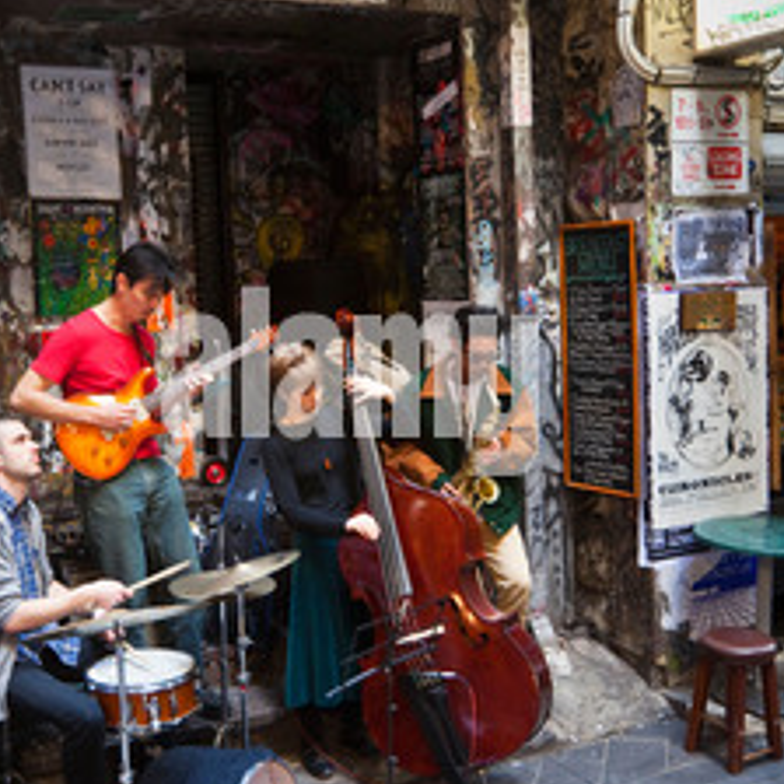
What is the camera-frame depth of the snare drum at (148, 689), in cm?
364.6
